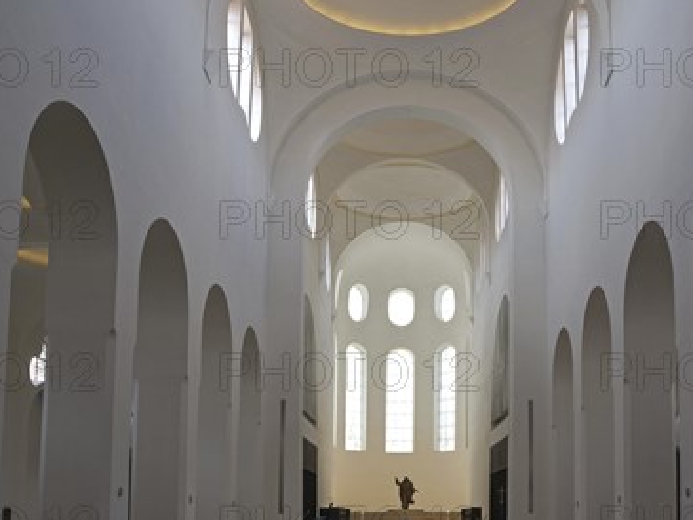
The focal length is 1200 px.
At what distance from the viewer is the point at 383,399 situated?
41100 millimetres

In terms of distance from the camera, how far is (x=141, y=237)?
13791 mm

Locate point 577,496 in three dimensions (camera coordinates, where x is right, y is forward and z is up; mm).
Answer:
(3773, 19348, -3853)

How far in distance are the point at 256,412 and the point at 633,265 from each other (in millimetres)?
9864

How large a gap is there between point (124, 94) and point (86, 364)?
290cm

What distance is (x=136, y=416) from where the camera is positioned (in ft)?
53.7

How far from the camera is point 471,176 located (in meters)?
30.7

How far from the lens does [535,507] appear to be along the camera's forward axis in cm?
2302

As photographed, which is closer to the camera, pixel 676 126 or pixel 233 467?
pixel 676 126

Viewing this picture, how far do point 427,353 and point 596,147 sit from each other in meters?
23.5

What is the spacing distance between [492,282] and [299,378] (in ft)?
26.7

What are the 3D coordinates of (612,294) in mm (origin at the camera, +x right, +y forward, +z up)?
(3764, 16815, -486)

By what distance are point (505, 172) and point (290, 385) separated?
6202 mm

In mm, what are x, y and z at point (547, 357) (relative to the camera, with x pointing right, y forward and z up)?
(3976, 23534, -1923)

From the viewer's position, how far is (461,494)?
39755 millimetres

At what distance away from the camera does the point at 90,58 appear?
11686 millimetres

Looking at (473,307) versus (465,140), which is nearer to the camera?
(465,140)

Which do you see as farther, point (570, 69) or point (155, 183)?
point (570, 69)

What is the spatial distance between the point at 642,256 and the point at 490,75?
29.9ft

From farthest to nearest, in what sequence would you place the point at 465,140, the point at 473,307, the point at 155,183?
the point at 473,307, the point at 465,140, the point at 155,183

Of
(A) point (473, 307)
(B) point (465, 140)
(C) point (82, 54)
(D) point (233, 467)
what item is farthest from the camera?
(A) point (473, 307)

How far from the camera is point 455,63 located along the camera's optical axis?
2377 cm

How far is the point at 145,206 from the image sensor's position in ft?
45.8
